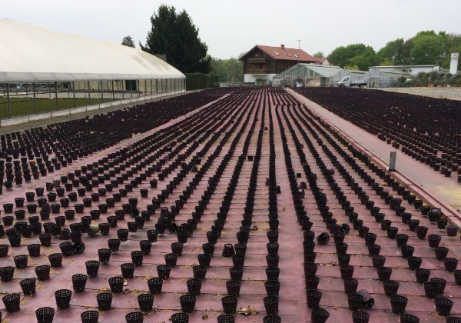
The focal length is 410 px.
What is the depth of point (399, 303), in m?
4.53
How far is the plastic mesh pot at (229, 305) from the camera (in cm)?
452.0
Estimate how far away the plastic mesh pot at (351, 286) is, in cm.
491.0
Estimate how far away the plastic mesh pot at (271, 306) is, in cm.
450.4
